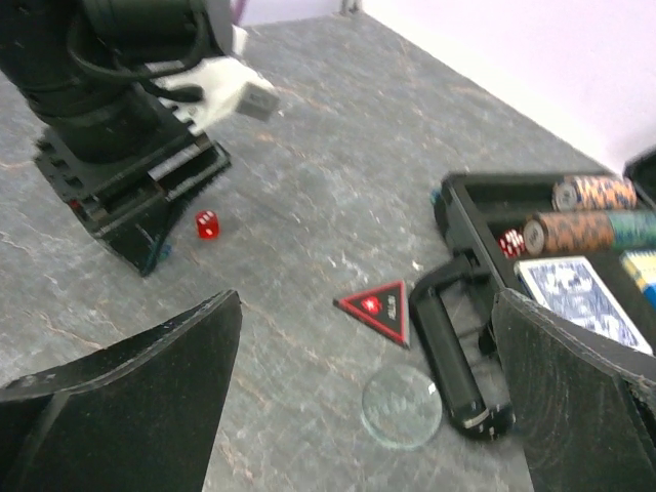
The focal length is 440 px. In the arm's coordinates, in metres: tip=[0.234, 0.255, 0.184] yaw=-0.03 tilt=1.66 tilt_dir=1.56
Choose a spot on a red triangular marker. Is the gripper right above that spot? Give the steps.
Red triangular marker: at (374, 306)
Going straight down, the gripper lands at: (317, 470)
Offset right in the picture ~ 0.034 m
Offset up in the picture ~ 0.123 m
Picture right, in the arm's axes = (cos(yaw), sin(yaw)) = (cos(-0.03), sin(-0.03)) = (1.000, -0.030)
Picture up, in the arm's axes = (-sin(yaw), cos(yaw)) = (0.030, 1.000)
Move = offset right * picture right + offset up * picture up = 0.034 * (1.000, -0.030) + 0.123 * (0.030, 1.000) = (0.038, 0.122) m
Target = tip + move = (0.234, 0.255) + (0.038, 0.122) = (0.272, 0.377) m
Distance to move = sqrt(0.038**2 + 0.122**2) = 0.128 m
Lined up (within 0.02 m)? 0.128 >= 0.02, so no
